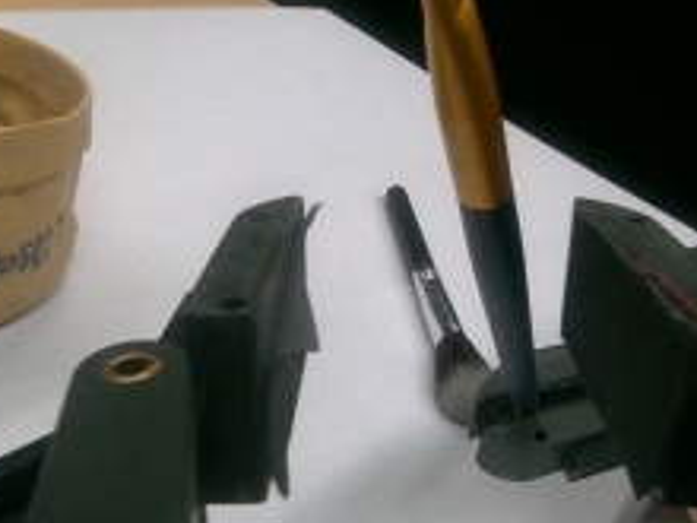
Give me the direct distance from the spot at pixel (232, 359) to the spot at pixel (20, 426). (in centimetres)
Straight line: 16.2 centimetres.
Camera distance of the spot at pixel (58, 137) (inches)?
7.9 inches, roughly.
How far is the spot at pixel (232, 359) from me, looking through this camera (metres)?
Looks like 0.073 metres.
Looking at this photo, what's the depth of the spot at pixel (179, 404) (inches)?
I'd say 2.5 inches.
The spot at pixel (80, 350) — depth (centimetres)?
It's about 23.5 centimetres away.
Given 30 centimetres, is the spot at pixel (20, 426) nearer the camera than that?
Yes.
